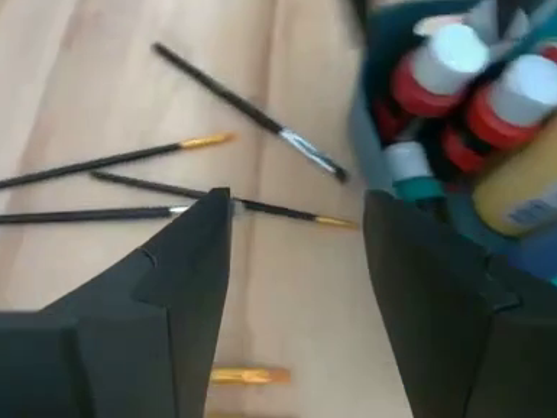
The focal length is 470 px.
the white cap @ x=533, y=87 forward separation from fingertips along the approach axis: 11 centimetres
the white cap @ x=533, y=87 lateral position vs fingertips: 11 centimetres to the right
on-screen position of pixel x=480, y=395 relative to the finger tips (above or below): below
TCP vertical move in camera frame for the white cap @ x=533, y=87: up
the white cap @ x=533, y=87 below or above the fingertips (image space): above
